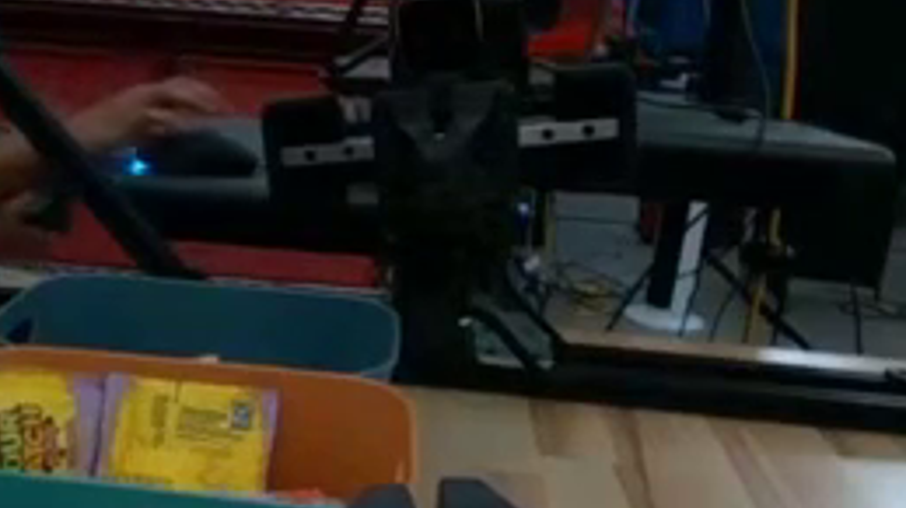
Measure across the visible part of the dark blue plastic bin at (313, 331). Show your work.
Actual size ≈ 21.3 cm
Edge pixels: (10, 304), (397, 339)
Size in the image = √((397 − 10)² + (339 − 304)²) = 389 px
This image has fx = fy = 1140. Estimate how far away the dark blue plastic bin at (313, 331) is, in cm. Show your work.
Distance from the camera = focal length × actual size / size in the image = 1140 × 21.3 / 389 = 62.4 cm
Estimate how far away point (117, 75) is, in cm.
276.4
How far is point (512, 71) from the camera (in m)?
0.605
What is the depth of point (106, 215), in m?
0.762
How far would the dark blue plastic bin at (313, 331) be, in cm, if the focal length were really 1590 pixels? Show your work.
Distance from the camera = focal length × actual size / size in the image = 1590 × 21.3 / 389 = 87.1 cm
